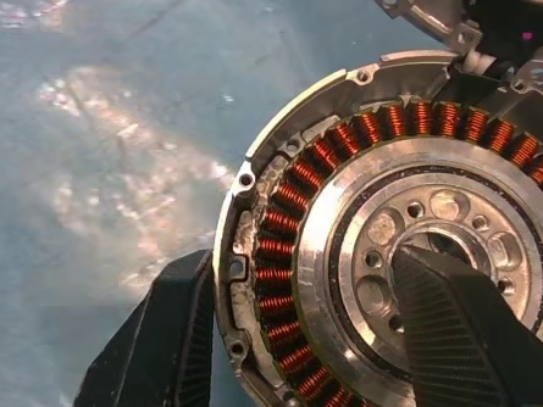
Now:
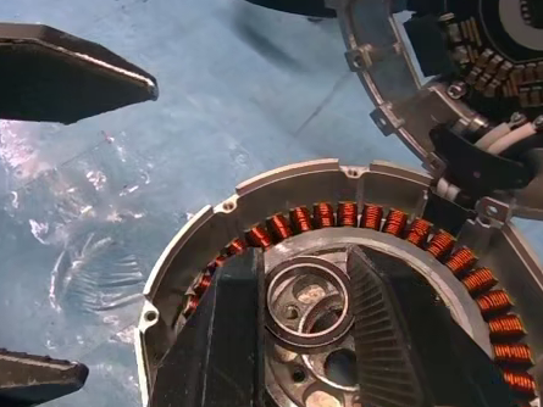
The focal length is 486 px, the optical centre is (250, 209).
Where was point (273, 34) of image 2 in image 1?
out of view
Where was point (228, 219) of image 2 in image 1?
moved
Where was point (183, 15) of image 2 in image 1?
out of view
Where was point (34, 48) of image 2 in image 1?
out of view
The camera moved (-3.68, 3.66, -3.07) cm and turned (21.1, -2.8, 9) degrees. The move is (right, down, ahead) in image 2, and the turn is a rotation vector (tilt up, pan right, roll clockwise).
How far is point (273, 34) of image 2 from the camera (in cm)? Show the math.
Same point in image 1: out of view, so can't triangulate
Depth ~ 22.2 cm
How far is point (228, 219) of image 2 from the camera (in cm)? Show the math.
Same point in image 1: it moved, so can't triangulate
Depth ~ 12.8 cm
